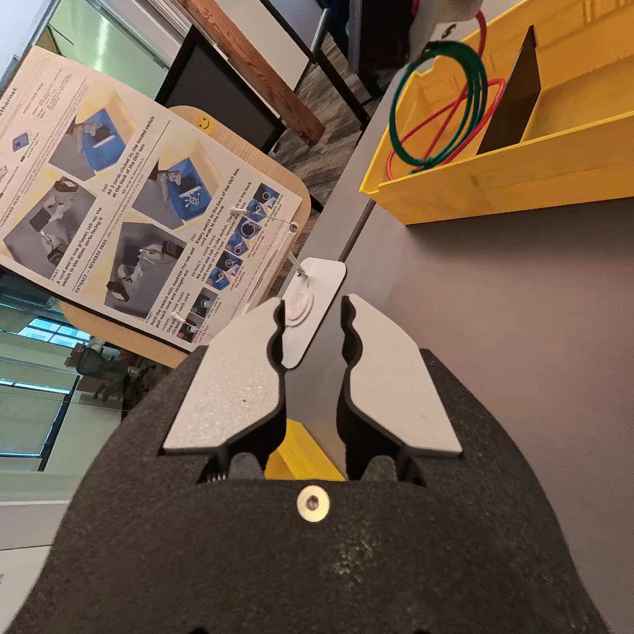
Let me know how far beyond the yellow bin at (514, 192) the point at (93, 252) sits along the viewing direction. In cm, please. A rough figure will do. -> 7 centimetres.
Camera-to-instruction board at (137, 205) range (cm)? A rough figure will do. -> 36 centimetres.
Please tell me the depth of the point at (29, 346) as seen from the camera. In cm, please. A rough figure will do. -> 490 centimetres.
